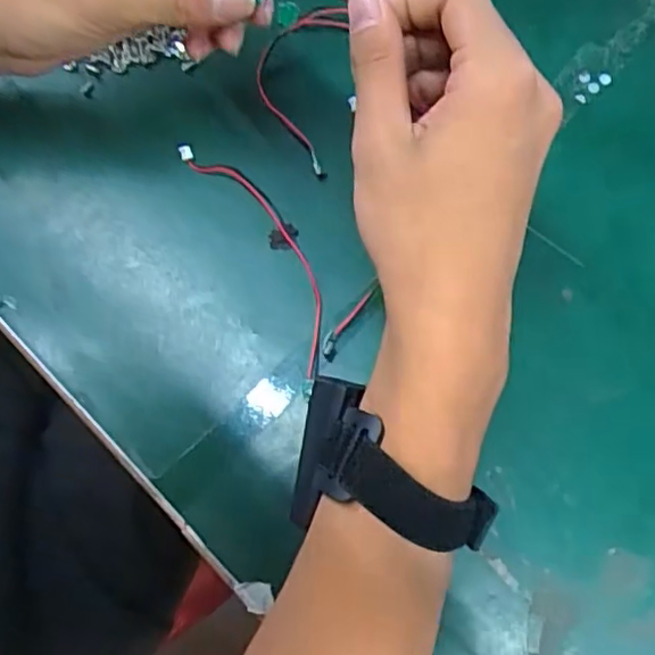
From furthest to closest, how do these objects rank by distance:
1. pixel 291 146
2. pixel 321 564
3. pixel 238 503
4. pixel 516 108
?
pixel 291 146 > pixel 238 503 > pixel 321 564 > pixel 516 108

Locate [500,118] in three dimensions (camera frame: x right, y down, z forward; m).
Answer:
(0.060, -0.072, 0.242)

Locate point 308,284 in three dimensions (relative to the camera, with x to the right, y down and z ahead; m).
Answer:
(-0.010, -0.023, 0.376)

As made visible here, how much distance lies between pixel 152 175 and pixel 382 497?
0.725ft

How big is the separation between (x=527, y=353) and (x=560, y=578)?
0.372 ft

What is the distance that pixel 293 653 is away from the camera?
27.4 cm

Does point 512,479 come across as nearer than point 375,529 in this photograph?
No

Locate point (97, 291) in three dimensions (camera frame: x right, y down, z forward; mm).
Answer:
(-124, -19, 375)

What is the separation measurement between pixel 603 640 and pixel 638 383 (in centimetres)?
13.0

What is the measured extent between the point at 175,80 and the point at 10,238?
0.414ft

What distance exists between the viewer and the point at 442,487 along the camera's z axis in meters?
0.267

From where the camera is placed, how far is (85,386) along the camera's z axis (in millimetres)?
361

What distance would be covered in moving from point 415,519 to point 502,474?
10.6cm

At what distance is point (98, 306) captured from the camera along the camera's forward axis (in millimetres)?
373

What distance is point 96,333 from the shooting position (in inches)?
14.56

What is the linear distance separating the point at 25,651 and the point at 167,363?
0.739 ft

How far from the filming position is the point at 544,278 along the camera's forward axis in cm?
37.7

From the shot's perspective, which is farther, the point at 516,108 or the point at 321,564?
the point at 321,564

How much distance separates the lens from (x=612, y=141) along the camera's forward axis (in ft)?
1.311

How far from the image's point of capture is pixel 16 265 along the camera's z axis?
0.373m

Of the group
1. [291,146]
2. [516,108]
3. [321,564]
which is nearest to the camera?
[516,108]

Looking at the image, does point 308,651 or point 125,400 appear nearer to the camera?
point 308,651

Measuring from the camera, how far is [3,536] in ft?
1.504
